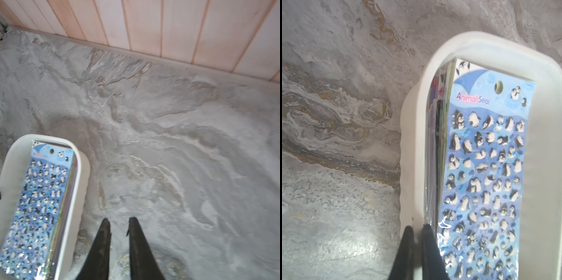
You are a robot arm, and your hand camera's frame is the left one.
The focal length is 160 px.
how far is it the point at <83, 255> to the box at <80, 184>
Tell me briefly.
Answer:
roughly 12.9 centimetres
How far away does the box at <80, 184> sit from the point where this was shot? Tell me briefly.
Answer:
Close to 26.5 centimetres.
Work out how far the point at <53, 65> is from the camera's viewpoint. Tell me briefly.
Answer:
About 39.9 centimetres.
Let me know the depth of the point at <20, 244>. Tell me briefly.
Answer:
Depth: 26.3 centimetres.
Depth estimate for the point at <250, 54>, please. Answer in a sentence.
Answer:
Its depth is about 29.7 centimetres.
